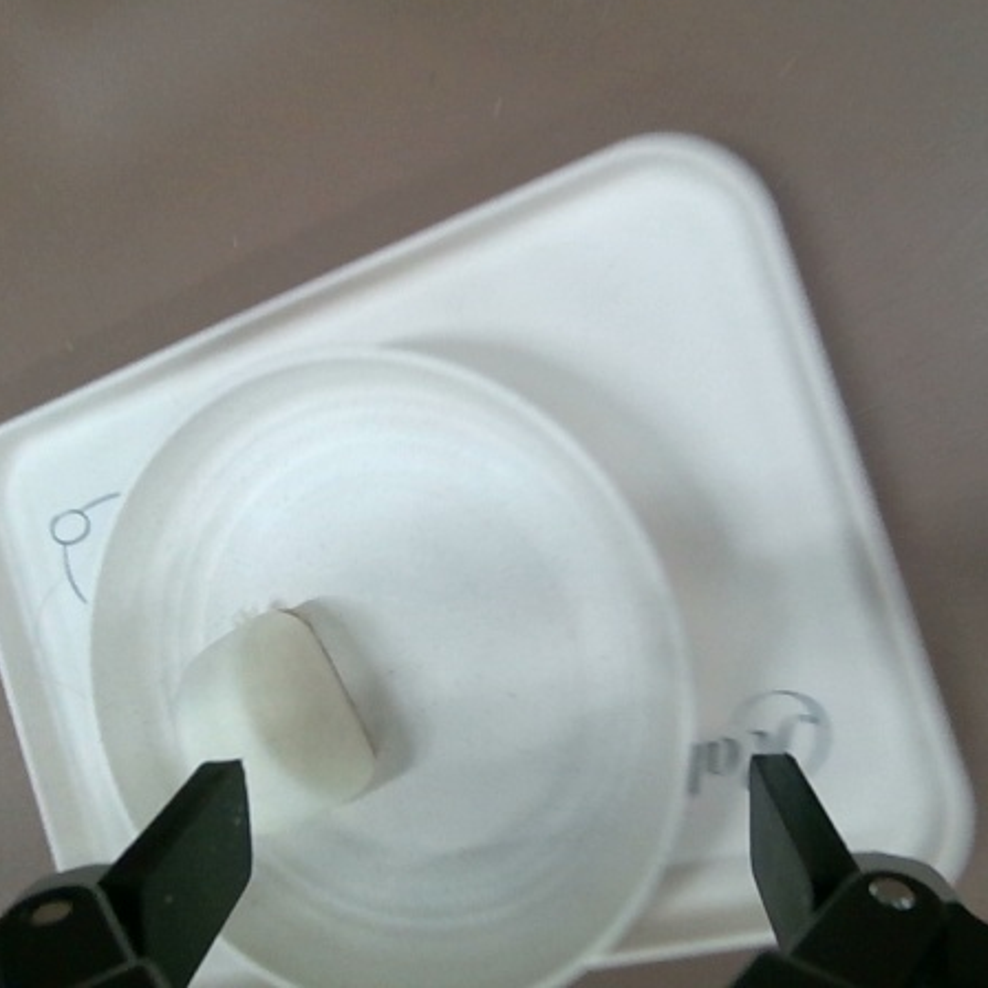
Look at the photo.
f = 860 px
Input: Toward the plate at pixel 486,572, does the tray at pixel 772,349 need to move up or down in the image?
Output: Down.
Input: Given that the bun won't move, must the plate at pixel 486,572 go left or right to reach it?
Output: Left.
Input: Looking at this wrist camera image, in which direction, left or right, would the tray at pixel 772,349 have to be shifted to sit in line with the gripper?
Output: Left.
